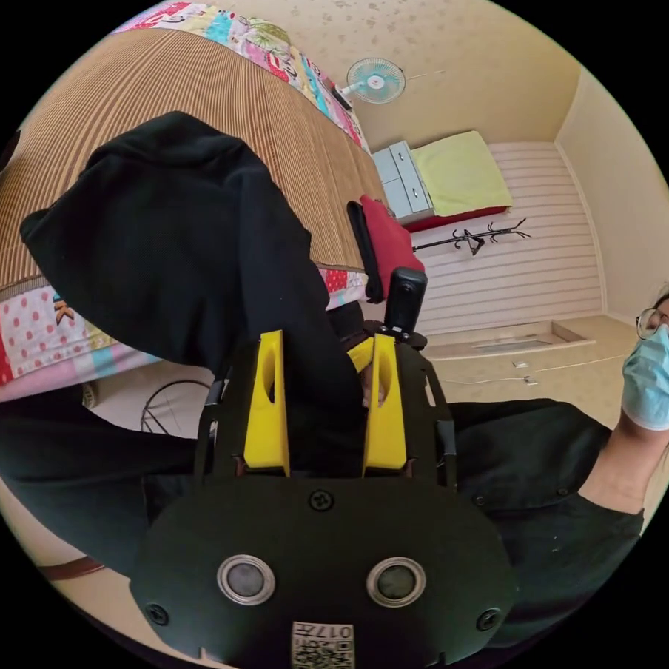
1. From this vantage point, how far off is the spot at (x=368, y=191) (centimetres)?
110.7 cm or so.
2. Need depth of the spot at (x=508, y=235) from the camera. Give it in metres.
Maybe 2.204 m.
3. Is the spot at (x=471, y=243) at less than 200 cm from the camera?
nope
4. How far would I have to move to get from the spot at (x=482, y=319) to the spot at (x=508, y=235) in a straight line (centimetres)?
Straight line: 135.0 cm.
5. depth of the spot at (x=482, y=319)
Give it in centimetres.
It's roughly 279.1 cm from the lens.
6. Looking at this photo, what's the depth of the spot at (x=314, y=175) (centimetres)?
That's 63.8 cm.
